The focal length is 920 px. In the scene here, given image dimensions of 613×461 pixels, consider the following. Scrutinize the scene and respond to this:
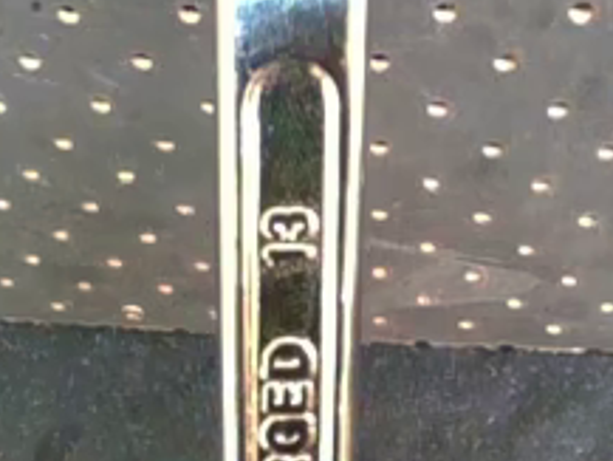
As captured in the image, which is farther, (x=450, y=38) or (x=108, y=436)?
(x=108, y=436)

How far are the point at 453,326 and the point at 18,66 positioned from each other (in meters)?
0.149

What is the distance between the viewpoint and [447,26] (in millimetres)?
193

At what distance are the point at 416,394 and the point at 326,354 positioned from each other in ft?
0.705

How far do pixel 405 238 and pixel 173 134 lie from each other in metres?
0.070

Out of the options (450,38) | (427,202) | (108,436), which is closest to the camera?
(450,38)

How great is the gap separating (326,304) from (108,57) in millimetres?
145

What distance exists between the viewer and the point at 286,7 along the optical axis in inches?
2.85

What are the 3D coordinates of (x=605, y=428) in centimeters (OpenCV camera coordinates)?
(9.0, 6.0, 27.6)

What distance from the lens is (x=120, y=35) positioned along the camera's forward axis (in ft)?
0.661

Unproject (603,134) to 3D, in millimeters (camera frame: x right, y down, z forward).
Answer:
(66, -21, 213)

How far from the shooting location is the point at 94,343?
11.97 inches

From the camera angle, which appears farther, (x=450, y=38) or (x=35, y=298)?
(x=35, y=298)

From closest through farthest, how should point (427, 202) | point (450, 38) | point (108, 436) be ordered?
1. point (450, 38)
2. point (427, 202)
3. point (108, 436)

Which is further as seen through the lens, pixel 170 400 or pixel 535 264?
pixel 170 400

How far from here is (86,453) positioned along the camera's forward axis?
28.3 cm

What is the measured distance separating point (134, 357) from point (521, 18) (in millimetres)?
171

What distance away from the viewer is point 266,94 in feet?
0.242

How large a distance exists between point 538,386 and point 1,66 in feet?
0.594

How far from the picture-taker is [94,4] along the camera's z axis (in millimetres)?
195

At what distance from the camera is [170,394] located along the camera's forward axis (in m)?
0.292

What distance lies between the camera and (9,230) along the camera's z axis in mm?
265

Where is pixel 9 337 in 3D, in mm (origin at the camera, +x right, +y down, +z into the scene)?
(-102, 37, 307)
